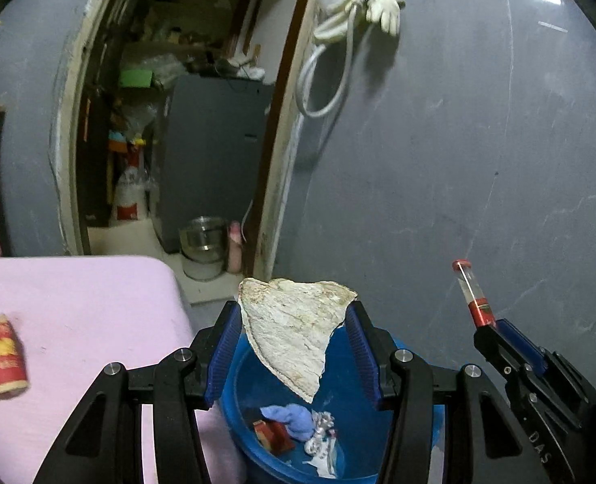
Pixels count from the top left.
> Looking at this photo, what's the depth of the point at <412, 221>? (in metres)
0.58 m.
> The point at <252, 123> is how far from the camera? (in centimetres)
107 cm.
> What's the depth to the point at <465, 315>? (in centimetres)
47 cm.
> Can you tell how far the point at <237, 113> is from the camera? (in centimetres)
100 cm.
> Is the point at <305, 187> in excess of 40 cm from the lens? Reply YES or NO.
YES.
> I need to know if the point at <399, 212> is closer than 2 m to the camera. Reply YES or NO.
YES.
